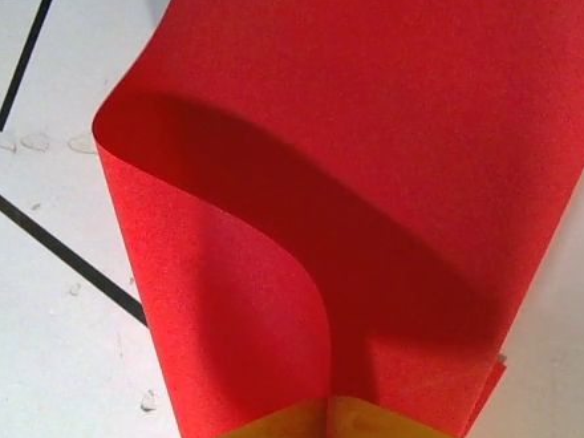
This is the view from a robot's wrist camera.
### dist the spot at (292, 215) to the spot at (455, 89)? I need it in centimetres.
Straight line: 3.9 cm.

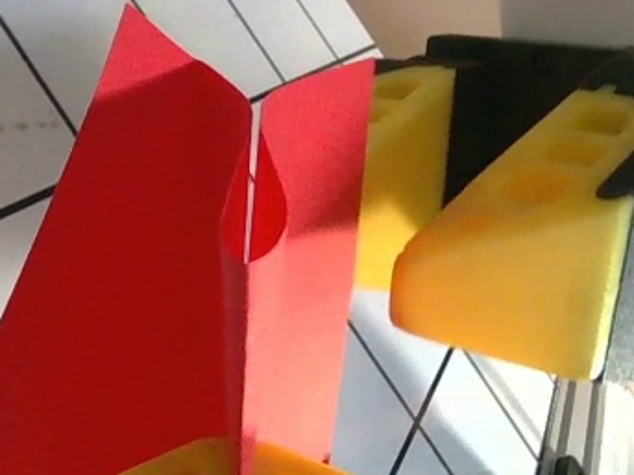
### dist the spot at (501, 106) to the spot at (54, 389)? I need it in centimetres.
Straight line: 13.0 cm.

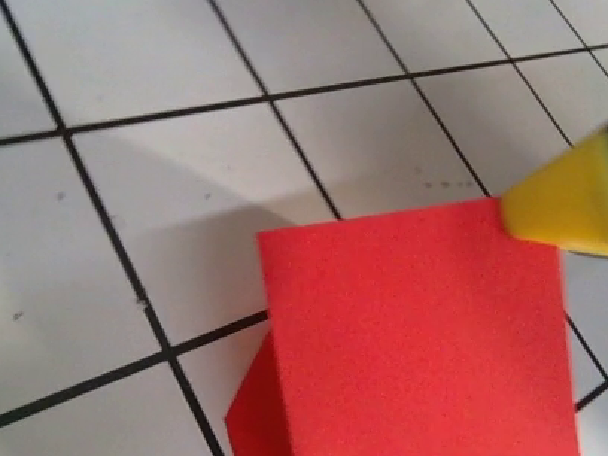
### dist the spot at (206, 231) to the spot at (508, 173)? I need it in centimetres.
Straight line: 19.1 cm.

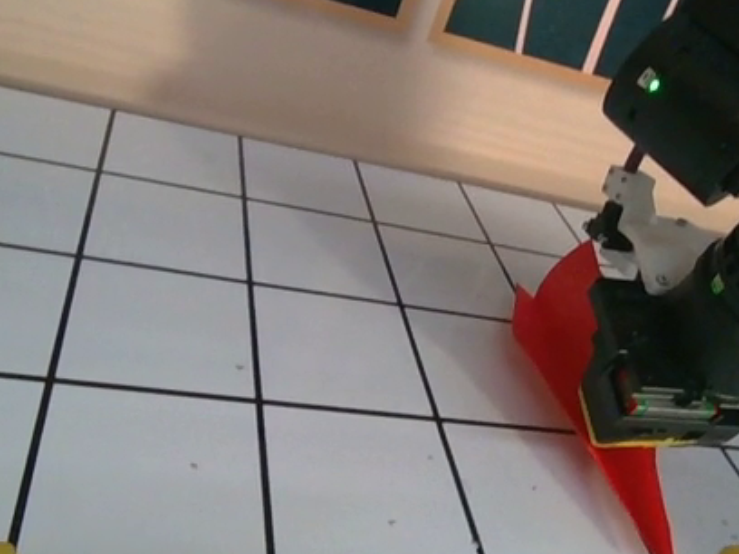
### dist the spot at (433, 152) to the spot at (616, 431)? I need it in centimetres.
Straight line: 39.6 cm.

